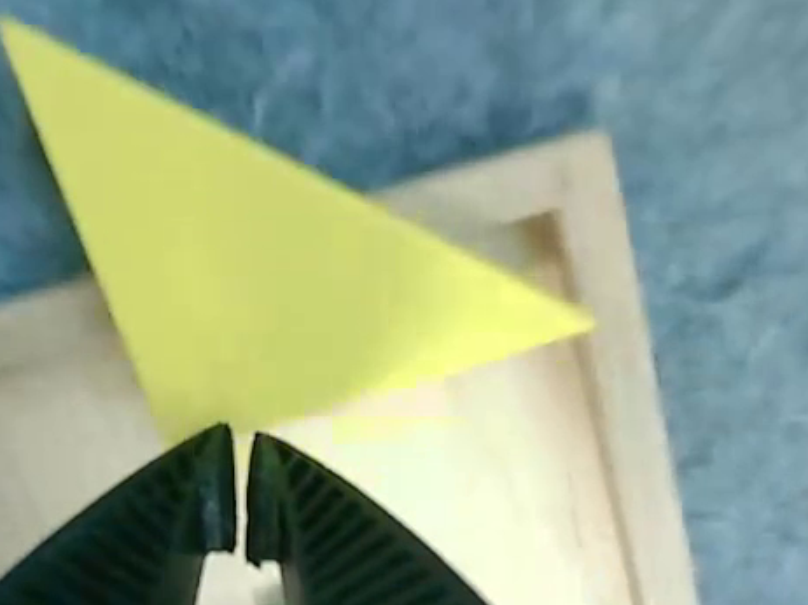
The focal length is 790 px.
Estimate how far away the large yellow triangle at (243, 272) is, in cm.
12.9
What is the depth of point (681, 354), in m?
0.137
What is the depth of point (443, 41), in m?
0.124
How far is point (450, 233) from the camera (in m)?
0.125
